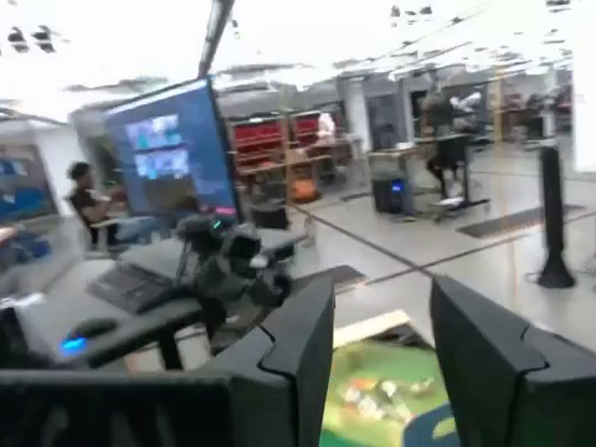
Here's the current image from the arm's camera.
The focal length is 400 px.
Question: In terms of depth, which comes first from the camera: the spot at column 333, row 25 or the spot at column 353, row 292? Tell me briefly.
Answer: The spot at column 353, row 292, I think.

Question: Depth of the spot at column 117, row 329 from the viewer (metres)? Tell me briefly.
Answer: Roughly 1.07 metres.

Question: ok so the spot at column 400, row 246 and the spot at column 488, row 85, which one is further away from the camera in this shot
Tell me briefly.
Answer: The spot at column 488, row 85, I'd say.

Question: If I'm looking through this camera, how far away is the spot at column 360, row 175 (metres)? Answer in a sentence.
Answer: That's 5.92 metres.

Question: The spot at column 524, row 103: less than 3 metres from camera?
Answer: No

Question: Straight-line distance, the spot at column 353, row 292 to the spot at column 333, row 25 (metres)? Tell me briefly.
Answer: Estimated: 3.82 metres.

